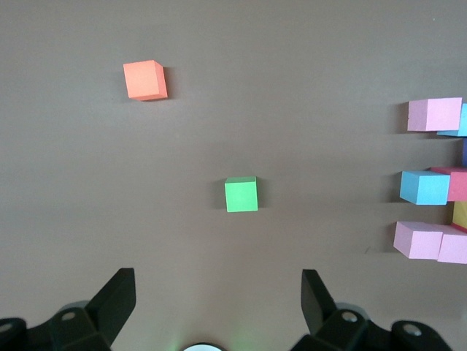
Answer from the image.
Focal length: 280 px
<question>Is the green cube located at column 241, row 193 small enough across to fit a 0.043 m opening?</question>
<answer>no</answer>
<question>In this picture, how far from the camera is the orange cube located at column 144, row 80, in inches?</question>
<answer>20.8 in</answer>
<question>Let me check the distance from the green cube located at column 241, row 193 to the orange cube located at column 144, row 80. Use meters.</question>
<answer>0.282 m</answer>
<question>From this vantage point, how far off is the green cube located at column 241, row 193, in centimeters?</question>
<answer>56.4 cm</answer>
